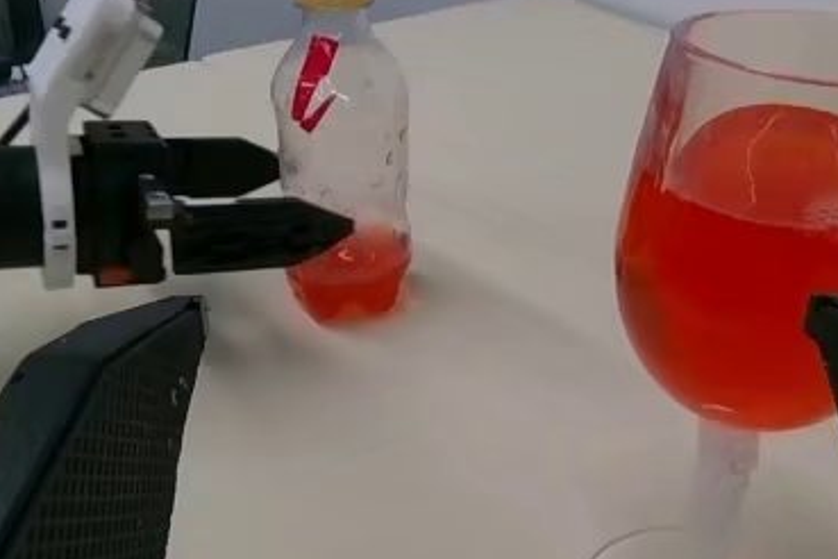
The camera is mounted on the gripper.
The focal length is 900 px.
### If this photo were rotated a full 360 degrees, would the red-orange drink located at x=775, y=205 end up to the right or left of the bottle located at x=341, y=92?
right

### Sweeping your eyes across the image from left to right, which do you reach first, the red-orange drink located at x=775, y=205 or the red drink located at x=350, y=282?
the red drink

### Assuming the red-orange drink located at x=775, y=205 and the bottle located at x=341, y=92 were identical in real size, which would cover fewer pixels, the red-orange drink located at x=775, y=205 or the bottle located at x=341, y=92?
the bottle

